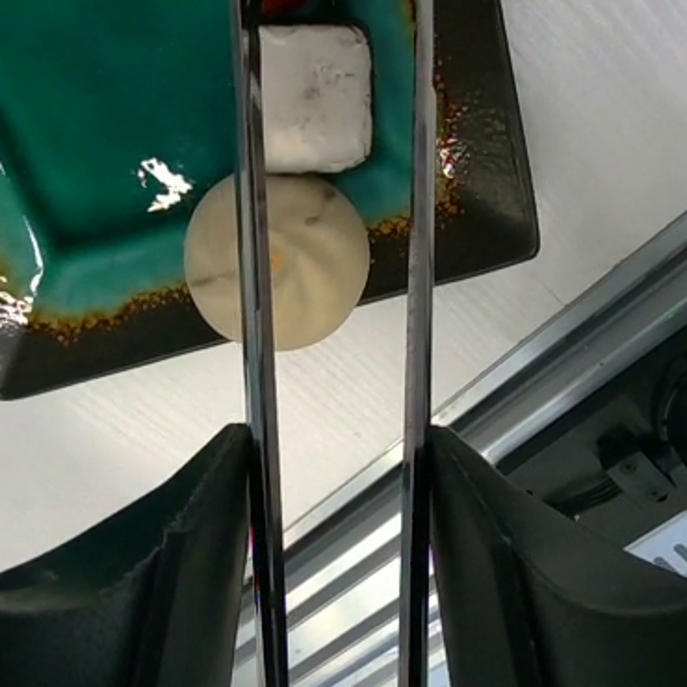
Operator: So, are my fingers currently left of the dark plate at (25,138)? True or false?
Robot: False.
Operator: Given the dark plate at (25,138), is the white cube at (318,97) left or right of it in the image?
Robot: Right.
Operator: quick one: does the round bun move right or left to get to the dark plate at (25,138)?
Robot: Left.
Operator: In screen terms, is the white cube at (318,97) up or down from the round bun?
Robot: Up.
